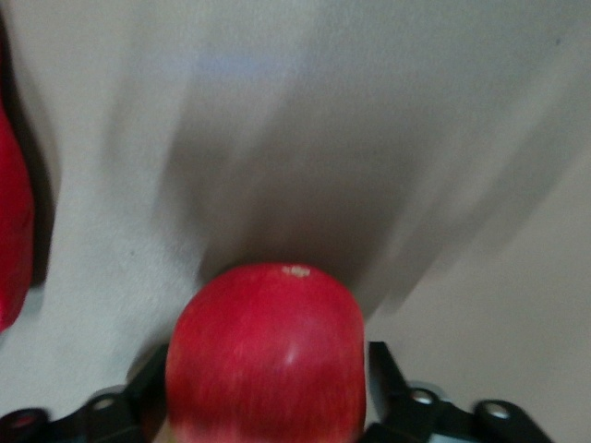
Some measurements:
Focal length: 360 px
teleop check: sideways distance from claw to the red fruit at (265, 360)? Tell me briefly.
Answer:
Approximately 1 millimeter left.
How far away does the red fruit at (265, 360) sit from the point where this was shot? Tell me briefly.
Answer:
Close to 126 millimeters.
